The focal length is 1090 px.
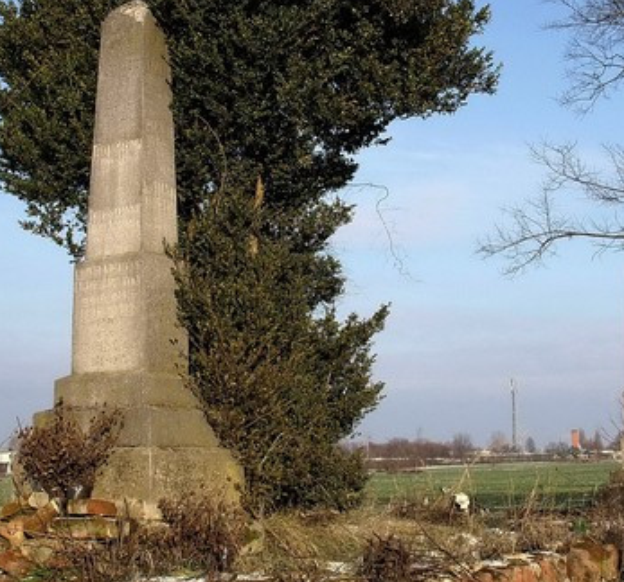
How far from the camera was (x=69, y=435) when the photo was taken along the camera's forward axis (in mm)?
9664

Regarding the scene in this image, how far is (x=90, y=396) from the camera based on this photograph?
33.1 feet

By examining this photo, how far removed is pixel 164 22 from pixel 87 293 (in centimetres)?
343

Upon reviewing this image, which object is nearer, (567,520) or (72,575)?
(72,575)

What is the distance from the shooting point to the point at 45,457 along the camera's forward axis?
956 centimetres

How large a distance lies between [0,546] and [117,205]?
3.39m

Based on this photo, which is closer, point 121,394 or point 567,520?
point 121,394

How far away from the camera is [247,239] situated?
11.7 metres

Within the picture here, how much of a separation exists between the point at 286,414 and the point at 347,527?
5.44ft

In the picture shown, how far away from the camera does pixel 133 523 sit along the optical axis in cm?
917

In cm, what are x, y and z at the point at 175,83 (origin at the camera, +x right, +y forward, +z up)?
(-147, 1164, 223)

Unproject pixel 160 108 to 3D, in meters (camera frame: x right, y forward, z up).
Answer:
(-1.50, 10.82, 1.82)

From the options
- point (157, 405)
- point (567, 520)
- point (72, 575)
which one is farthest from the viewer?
point (567, 520)

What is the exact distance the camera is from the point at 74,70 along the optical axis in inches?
512

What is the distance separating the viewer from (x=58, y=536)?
8.75 m

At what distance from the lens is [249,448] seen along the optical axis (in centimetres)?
1088

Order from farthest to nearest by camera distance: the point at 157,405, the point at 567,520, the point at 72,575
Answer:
the point at 567,520 → the point at 157,405 → the point at 72,575

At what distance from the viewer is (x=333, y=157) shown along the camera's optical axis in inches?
534

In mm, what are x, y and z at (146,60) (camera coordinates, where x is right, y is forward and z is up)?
(-1626, 10668, 2272)

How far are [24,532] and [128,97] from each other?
13.9 ft

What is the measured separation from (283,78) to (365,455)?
430 centimetres

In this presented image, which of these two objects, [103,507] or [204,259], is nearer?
[103,507]

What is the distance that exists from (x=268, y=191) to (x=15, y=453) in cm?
441
